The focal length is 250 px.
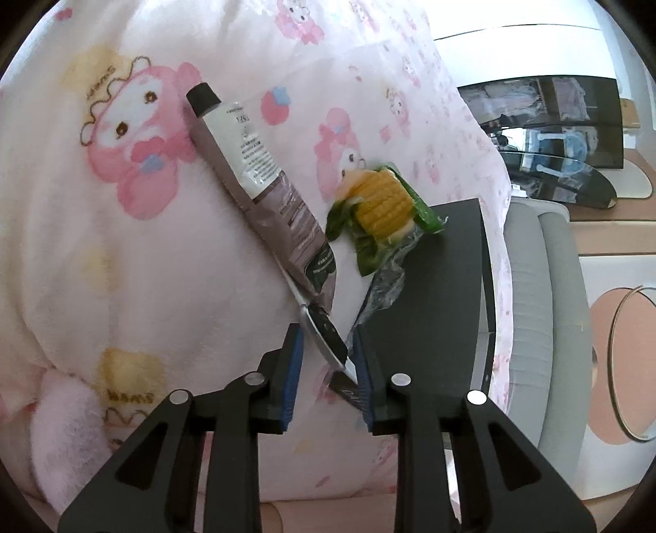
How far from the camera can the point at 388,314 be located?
20.2cm

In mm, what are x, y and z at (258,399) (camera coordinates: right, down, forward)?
(-22, 43, 72)

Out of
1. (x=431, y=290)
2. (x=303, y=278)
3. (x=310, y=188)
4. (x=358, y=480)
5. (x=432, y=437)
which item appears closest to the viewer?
(x=432, y=437)

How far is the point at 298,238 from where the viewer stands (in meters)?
0.136

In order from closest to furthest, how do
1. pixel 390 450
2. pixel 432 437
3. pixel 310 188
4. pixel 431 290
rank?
pixel 432 437
pixel 310 188
pixel 431 290
pixel 390 450

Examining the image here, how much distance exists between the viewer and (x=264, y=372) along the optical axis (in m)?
0.084

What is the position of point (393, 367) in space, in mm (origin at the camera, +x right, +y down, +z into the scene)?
(48, 71, 163)

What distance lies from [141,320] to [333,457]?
213mm

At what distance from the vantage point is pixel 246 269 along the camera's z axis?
0.411 feet

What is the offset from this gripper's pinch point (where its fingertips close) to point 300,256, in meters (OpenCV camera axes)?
(-0.014, -0.041, 0.008)

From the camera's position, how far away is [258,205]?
0.119 meters

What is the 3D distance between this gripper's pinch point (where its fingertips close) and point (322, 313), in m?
0.022

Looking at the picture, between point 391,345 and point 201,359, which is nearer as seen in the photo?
point 201,359

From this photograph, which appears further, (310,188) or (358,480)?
(358,480)

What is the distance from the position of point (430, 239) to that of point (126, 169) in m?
0.255

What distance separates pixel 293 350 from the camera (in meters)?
0.097

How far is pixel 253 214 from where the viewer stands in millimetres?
121

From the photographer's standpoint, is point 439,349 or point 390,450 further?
point 390,450

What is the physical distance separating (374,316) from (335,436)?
119mm

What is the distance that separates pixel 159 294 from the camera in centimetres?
8.9

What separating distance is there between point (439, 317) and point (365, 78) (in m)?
0.265

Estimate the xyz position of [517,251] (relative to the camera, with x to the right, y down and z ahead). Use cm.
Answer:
(85.3, -7.1, 88.9)

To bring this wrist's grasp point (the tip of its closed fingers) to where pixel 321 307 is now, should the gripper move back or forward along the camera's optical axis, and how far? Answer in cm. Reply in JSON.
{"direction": "forward", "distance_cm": 2.5}

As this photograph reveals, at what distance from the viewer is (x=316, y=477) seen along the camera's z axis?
0.577 feet

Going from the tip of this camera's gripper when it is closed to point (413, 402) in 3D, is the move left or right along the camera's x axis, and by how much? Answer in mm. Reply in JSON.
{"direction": "right", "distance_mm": 27}

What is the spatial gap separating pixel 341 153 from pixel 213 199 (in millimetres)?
121

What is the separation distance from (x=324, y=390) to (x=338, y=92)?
257 millimetres
